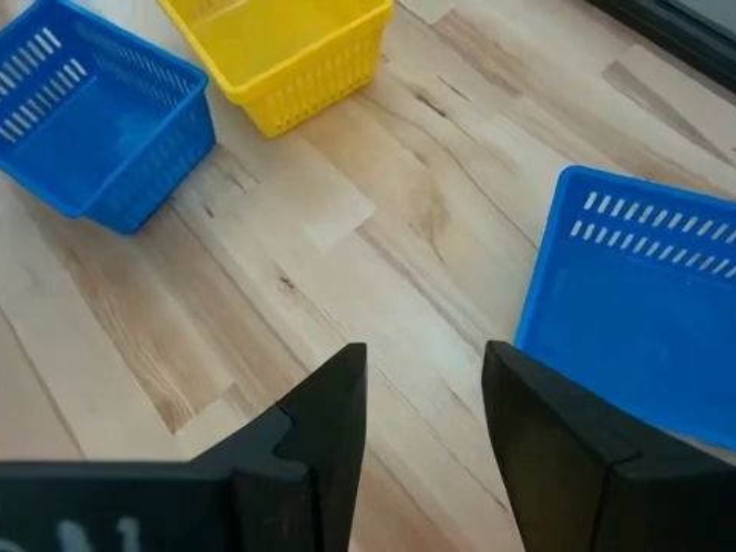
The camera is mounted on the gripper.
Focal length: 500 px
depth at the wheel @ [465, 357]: No wheel visible
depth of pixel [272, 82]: 29.2 cm
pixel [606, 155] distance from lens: 31.3 cm
